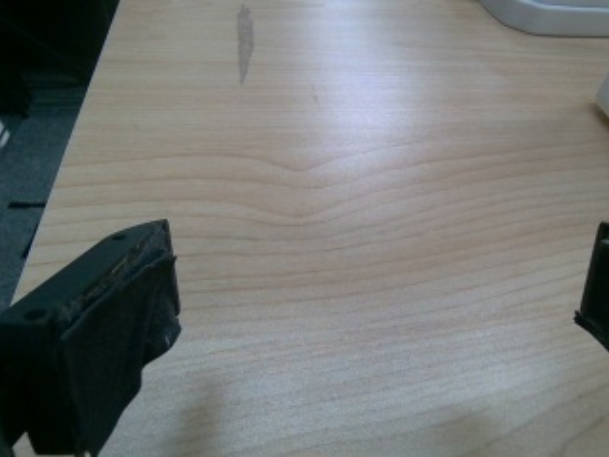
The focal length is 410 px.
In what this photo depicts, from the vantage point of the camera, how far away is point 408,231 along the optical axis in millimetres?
146

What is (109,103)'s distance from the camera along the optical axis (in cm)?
18.5

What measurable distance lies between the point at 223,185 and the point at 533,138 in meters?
0.15

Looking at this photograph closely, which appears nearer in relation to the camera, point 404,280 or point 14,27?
point 404,280

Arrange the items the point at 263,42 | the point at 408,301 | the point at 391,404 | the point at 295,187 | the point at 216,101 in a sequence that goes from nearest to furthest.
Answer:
the point at 391,404, the point at 408,301, the point at 295,187, the point at 216,101, the point at 263,42

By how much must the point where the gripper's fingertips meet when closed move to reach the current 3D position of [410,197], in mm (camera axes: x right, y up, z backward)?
(22, 14, -47)

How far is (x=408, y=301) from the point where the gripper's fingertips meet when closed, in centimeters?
3.0

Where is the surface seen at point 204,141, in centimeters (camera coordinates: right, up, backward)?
(-4.0, 3.5, -17.2)

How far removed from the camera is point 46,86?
1046 millimetres

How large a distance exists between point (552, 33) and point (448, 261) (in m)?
0.23

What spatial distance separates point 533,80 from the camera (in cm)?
22.4

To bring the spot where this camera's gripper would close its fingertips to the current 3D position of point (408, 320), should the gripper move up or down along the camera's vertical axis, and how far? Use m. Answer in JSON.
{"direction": "down", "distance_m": 0.026}

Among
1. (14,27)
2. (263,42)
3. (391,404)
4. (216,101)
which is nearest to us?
(391,404)

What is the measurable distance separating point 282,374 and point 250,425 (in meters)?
0.01

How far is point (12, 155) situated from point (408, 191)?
102.2 cm

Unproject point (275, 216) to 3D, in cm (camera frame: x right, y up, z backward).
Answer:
(-1.0, 0.4, -14.7)

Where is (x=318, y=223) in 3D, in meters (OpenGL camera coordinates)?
(0.005, 0.002, -0.146)

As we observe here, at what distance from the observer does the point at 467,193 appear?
160mm

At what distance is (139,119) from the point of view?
179 mm

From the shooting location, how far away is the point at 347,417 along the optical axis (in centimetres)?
10.4

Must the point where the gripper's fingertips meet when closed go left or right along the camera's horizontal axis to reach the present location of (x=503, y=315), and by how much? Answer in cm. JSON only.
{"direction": "right", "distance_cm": 4.4}

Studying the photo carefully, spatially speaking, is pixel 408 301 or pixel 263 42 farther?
pixel 263 42

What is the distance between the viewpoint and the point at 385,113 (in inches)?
7.59

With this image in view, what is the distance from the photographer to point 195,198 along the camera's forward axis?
0.15 m

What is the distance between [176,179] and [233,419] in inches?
3.52

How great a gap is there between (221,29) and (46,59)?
0.96 m
